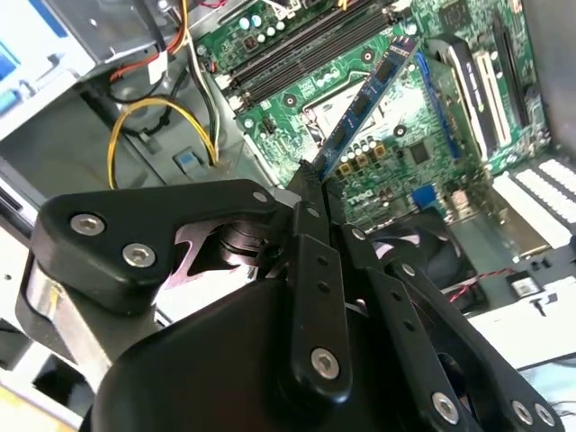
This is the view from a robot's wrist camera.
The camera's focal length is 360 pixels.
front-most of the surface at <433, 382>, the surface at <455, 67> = The surface at <433, 382>.
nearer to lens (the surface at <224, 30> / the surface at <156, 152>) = The surface at <224, 30>.
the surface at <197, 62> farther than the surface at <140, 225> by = 21.5 centimetres.
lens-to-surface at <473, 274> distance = 23.8 centimetres.
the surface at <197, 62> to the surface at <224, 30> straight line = 3.4 centimetres.
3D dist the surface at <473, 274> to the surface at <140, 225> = 22.7 centimetres.
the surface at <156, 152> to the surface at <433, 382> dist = 34.1 centimetres.
